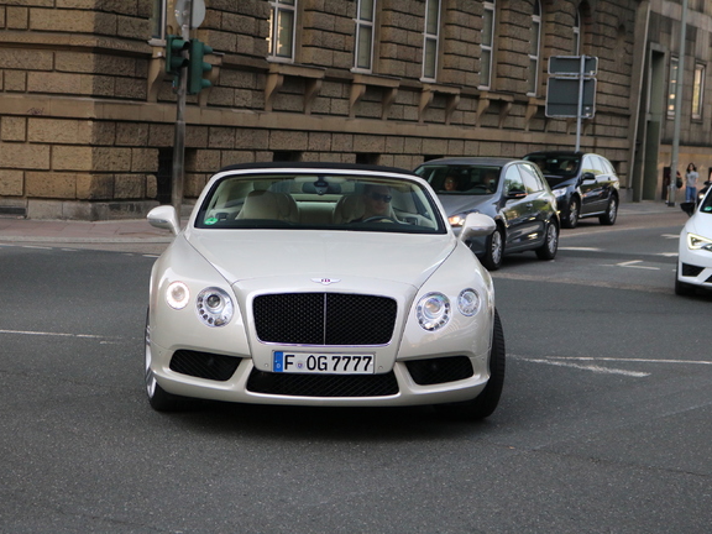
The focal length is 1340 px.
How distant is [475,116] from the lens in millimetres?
35765

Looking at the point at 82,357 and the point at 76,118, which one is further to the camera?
the point at 76,118

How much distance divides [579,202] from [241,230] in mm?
21072

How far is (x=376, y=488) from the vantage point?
543 centimetres

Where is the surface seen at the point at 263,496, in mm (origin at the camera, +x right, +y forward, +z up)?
(-362, 5248, -900)

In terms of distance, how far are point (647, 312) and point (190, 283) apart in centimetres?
703

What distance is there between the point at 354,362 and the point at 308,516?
1.33 metres

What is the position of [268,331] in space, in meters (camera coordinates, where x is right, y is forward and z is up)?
(-0.41, 6.21, -0.30)

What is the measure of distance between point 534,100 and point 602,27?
6.03 meters

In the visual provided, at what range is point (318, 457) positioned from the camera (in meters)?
5.97

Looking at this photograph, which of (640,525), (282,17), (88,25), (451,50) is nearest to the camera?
(640,525)

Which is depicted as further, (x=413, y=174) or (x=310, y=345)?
(x=413, y=174)

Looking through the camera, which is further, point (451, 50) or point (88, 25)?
point (451, 50)

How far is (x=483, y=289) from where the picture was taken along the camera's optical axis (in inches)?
263

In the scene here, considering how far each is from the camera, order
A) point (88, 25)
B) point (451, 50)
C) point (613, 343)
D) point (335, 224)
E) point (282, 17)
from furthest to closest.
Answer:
point (451, 50) → point (282, 17) → point (88, 25) → point (613, 343) → point (335, 224)

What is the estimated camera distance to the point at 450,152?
34.4 metres

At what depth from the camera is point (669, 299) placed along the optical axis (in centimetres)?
1377

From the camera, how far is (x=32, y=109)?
2241 centimetres

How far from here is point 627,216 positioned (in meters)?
35.8

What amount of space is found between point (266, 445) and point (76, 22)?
56.9 ft

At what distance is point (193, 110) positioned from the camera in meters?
25.0

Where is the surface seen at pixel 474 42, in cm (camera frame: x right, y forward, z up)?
(311, 3520, 590)

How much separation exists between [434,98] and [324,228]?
26606 mm
